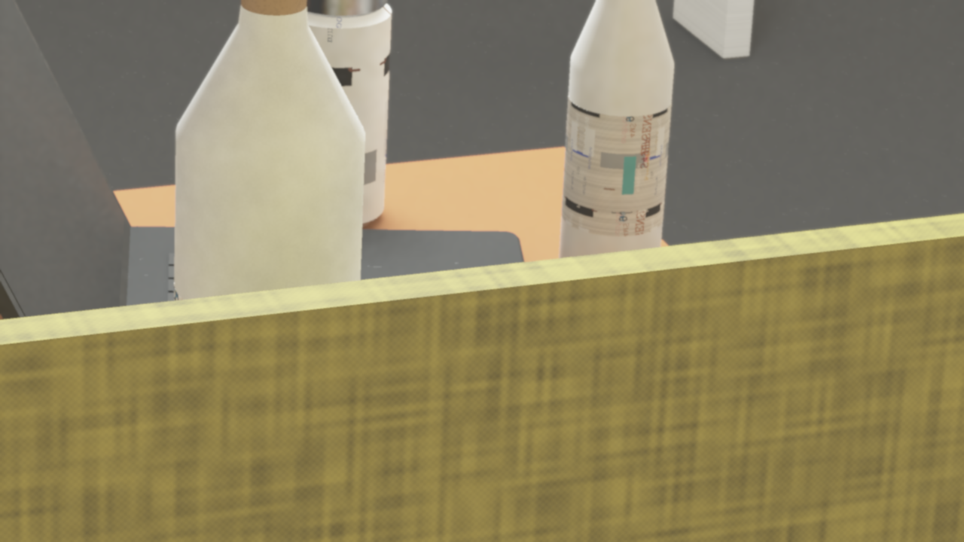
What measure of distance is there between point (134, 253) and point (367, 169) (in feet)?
0.512

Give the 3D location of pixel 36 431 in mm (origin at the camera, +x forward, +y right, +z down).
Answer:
(1202, -158, 57)

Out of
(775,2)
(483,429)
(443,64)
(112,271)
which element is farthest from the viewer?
(775,2)

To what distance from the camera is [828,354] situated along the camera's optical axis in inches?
51.72

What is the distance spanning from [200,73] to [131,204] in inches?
94.42

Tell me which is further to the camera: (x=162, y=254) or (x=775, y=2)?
(x=775, y=2)

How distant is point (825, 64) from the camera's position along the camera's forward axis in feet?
15.152

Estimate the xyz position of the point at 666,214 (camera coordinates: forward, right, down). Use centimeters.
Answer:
(410.2, 22.4, -6.9)

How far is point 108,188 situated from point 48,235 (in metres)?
0.210

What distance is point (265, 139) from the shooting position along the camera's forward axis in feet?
5.042

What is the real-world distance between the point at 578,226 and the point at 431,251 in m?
0.093

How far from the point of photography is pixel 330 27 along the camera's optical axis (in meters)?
2.006

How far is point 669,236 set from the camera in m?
4.038

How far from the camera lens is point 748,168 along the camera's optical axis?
4251mm

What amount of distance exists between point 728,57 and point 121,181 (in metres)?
0.938

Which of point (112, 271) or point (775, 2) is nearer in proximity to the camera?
point (112, 271)

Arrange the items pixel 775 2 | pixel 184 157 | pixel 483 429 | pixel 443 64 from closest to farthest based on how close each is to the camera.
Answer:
pixel 483 429 < pixel 184 157 < pixel 443 64 < pixel 775 2

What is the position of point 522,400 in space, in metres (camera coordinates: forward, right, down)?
(1.271, 0.015, 0.048)

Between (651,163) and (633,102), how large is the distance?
1.66 inches

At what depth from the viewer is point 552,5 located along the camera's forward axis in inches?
188.57

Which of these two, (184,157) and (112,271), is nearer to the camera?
(184,157)

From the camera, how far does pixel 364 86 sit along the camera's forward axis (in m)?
2.026

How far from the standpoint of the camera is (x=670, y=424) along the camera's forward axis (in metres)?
1.300
